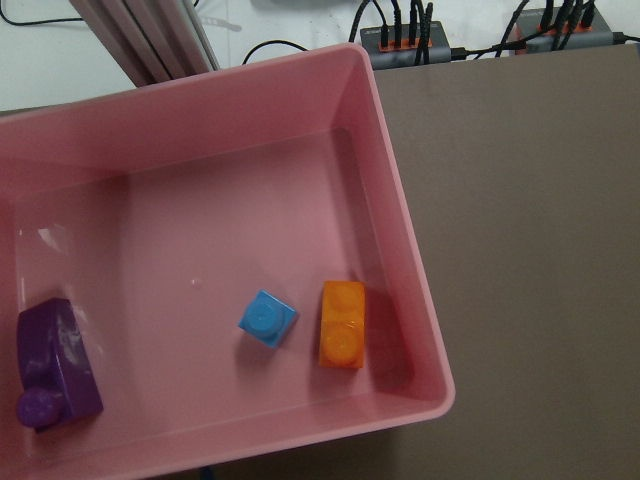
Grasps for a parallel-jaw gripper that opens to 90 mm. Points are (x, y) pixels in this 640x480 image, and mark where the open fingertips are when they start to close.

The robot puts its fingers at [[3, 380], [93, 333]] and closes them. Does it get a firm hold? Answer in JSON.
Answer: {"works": true}

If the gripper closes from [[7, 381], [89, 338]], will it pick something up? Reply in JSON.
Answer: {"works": true}

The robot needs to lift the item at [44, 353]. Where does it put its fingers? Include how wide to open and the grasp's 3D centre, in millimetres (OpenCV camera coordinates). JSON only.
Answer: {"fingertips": [[8, 387], [92, 353]], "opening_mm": 66, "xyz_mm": [-200, 98, 341]}

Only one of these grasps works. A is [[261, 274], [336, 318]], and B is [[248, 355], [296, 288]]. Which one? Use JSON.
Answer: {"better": "B", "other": "slips"}

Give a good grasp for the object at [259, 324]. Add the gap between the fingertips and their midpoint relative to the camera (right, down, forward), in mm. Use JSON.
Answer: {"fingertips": [[242, 301], [300, 340]], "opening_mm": 51, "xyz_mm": [-36, 60, 338]}

